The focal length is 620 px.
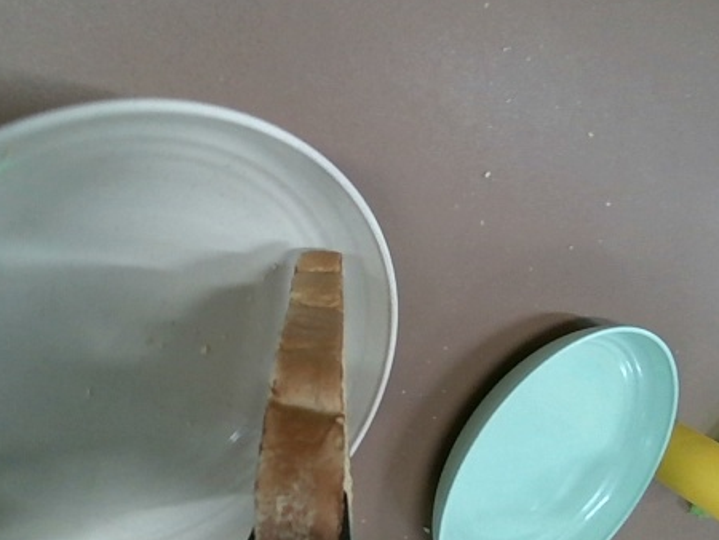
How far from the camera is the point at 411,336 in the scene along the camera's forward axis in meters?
0.31

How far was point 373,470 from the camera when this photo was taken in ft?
1.07

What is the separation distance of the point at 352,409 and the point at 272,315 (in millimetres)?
60

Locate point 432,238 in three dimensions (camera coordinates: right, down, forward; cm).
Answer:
(3.4, -1.4, 29.4)

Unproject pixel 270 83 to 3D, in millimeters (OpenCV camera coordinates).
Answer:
(-33, -68, 228)

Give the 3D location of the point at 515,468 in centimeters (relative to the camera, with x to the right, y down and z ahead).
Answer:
(9.7, 12.5, 38.5)

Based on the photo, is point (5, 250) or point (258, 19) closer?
point (5, 250)

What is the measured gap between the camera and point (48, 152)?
0.611 feet

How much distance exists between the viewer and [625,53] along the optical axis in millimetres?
320

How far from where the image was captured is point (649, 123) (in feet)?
1.15

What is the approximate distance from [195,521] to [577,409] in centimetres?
25.4

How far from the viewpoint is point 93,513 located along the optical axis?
236 millimetres

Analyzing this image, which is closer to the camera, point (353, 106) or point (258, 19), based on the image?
point (258, 19)

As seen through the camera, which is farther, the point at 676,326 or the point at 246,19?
the point at 676,326

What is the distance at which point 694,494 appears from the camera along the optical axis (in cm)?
45.2

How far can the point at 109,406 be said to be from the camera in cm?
22.8

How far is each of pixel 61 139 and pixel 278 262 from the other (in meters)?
0.09

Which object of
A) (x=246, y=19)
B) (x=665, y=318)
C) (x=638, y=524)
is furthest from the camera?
(x=638, y=524)

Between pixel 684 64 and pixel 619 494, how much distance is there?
29.2cm

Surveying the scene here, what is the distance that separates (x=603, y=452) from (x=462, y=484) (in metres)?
0.14

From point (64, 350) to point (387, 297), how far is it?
12.6 centimetres

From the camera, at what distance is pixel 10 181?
184 millimetres

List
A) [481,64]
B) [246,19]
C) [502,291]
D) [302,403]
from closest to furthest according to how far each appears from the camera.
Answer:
[302,403], [246,19], [481,64], [502,291]
